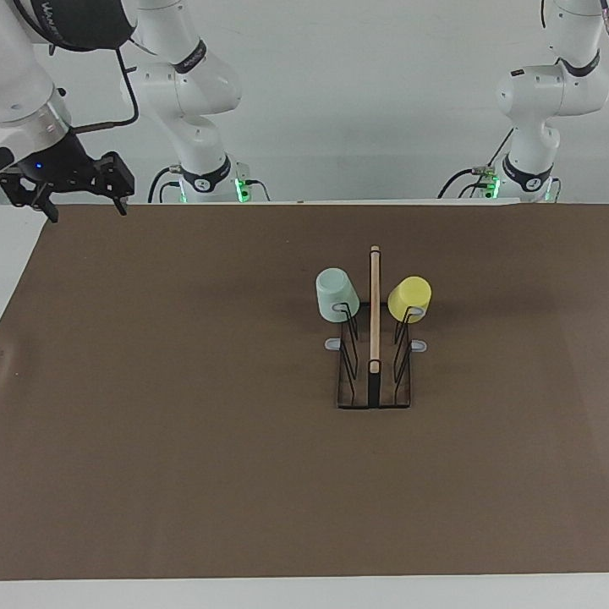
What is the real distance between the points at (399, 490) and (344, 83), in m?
1.308
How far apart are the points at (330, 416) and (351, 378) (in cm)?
8.4
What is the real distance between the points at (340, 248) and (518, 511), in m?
0.643
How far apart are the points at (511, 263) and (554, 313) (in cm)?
15.1
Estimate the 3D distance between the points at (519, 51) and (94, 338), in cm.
143.9
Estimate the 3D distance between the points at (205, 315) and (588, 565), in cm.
81.1
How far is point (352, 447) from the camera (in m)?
0.899
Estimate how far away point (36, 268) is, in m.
1.110
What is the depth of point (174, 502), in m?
0.841
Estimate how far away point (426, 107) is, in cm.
175.7
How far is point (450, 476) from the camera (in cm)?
87.6
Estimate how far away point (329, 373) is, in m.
0.982
